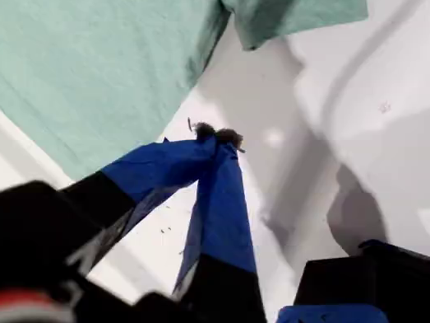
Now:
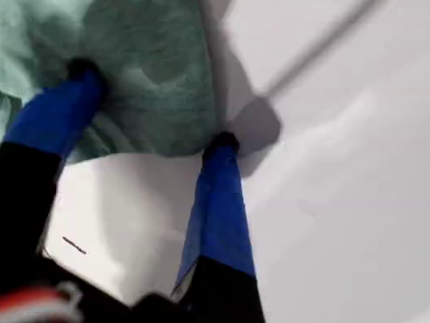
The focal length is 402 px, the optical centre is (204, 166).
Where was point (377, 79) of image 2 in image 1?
out of view
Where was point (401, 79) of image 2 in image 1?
out of view
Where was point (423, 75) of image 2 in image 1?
out of view
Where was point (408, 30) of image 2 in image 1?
out of view
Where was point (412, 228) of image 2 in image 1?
out of view
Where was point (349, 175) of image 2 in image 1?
out of view
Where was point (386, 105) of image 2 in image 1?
out of view
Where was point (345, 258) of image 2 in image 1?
out of view
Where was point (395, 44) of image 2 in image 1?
out of view
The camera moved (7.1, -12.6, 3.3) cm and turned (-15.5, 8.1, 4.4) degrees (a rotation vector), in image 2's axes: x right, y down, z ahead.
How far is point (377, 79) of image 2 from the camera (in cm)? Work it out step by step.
In image 1: out of view, so can't triangulate
Depth by eye ~ 15.3 cm
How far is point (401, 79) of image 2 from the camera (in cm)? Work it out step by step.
In image 1: out of view, so can't triangulate
Depth by eye ~ 15.2 cm
